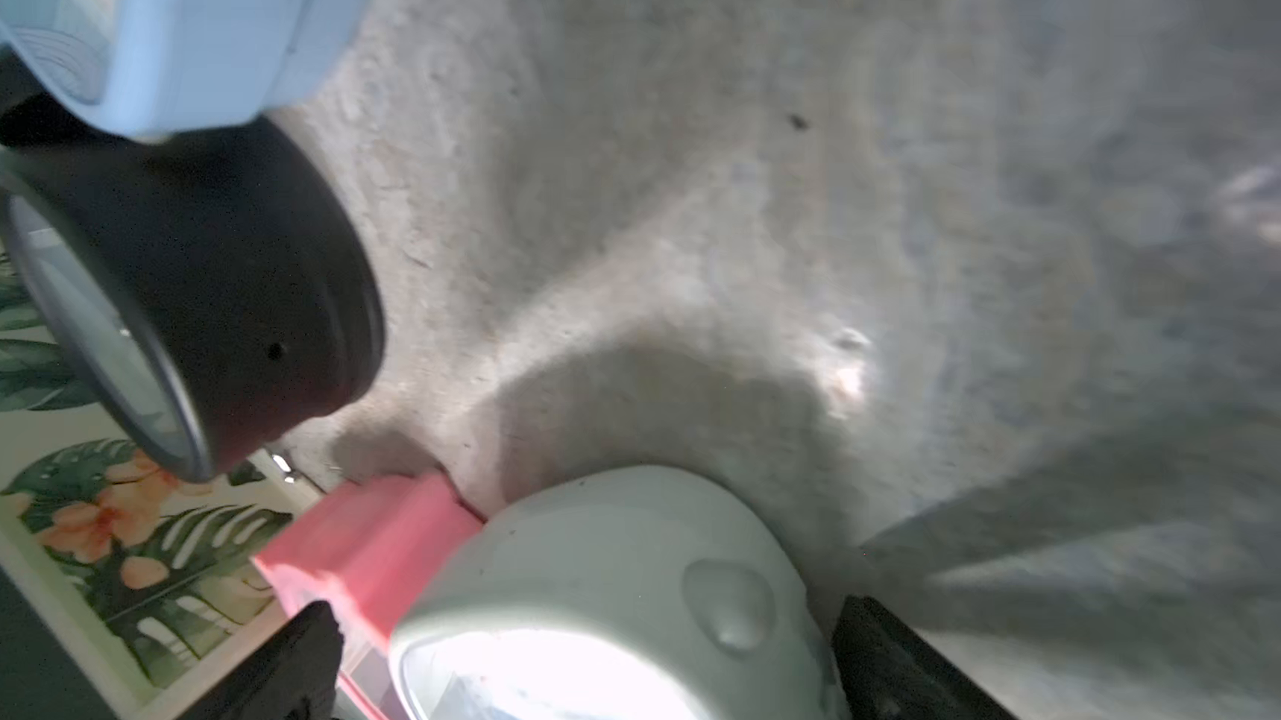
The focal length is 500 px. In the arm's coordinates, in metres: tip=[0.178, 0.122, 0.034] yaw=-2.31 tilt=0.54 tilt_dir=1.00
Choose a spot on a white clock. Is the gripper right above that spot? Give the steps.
White clock: pixel (625, 598)
Where the gripper would land: (581, 629)
Offset right in the image ≈ 0.010 m
Offset up in the image ≈ 0.022 m
Image right, in the arm's axes = (cos(yaw), sin(yaw)) = (cos(-2.31), sin(-2.31)) = (-0.674, -0.739)
Image up, in the arm's axes = (-sin(yaw), cos(yaw)) = (0.739, -0.674)
Move = offset right · image right + offset up · image up = 0.010 · (-0.674, -0.739) + 0.022 · (0.739, -0.674) = (0.010, -0.022) m
Target = tip + move = (0.178, 0.122) + (0.010, -0.022) = (0.188, 0.100) m
Distance to move = √(0.010² + (-0.022)²) = 0.024 m
Lined up (within 0.02 m)? 0.024 ≥ 0.02, so no
